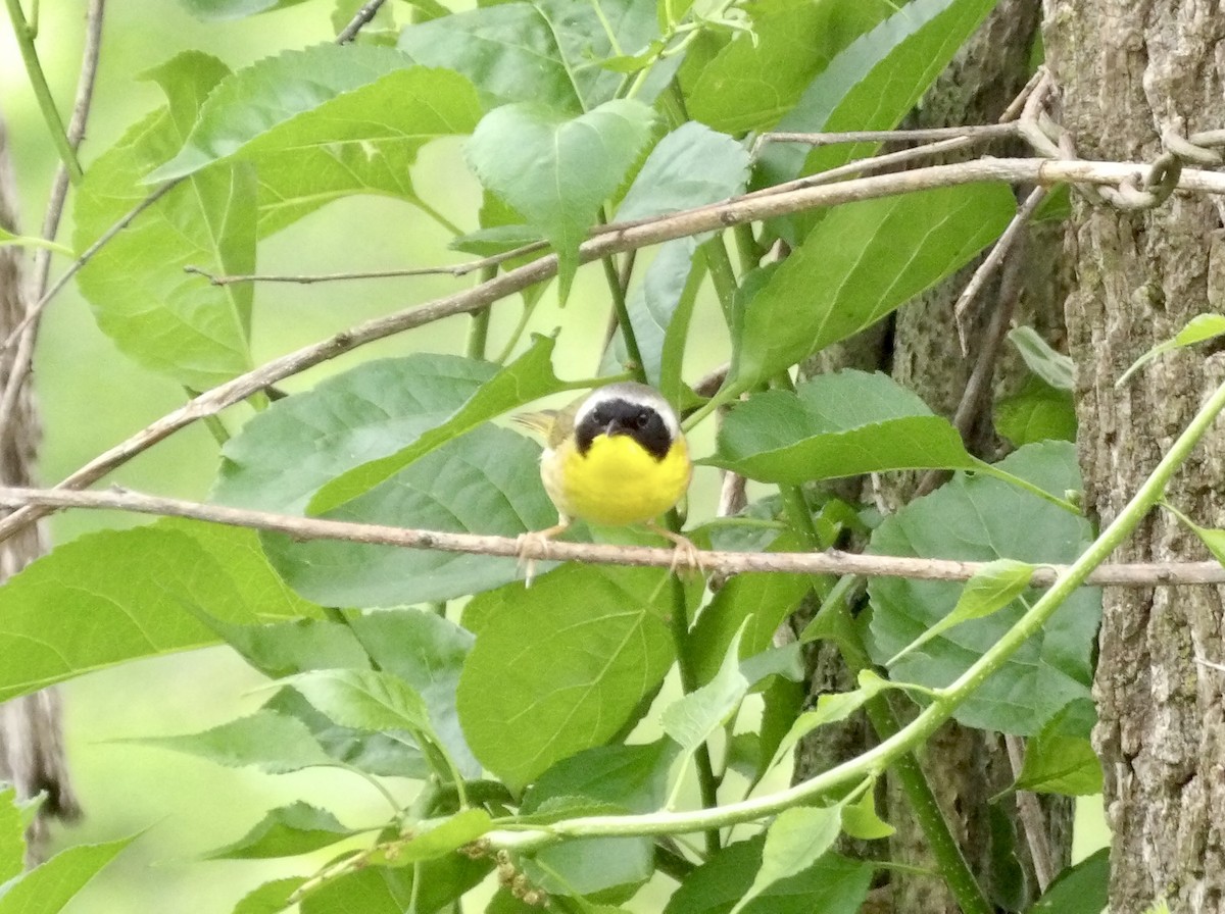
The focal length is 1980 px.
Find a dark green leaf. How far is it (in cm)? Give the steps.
Position in the image: (990, 540)
Edge pixels: (990, 725), (1005, 459)
Size in pixels = √((1005 − 990)² + (725 − 459)²) = 266 px
Actual size ≈ 7.2 cm
Depth = focal length × actual size / size in pixels = 1980 × 7.2 / 266 = 53.6 cm
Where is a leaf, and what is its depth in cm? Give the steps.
Position in the image: (170, 243)
Edge pixels: (160, 66), (180, 382)
Size in pixels = √((180 − 160)² + (382 − 66)²) = 317 px
Actual size ≈ 9.5 cm
Depth = focal length × actual size / size in pixels = 1980 × 9.5 / 317 = 59.3 cm
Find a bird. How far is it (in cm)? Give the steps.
Position in the image: (611, 464)
Edge pixels: (513, 417), (685, 491)
Size in pixels = √((685 − 513)² + (491 − 417)²) = 187 px
Actual size ≈ 6.4 cm
Depth = focal length × actual size / size in pixels = 1980 × 6.4 / 187 = 67.8 cm
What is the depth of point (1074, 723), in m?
0.528
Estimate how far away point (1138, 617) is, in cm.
51.6
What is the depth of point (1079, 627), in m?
0.530
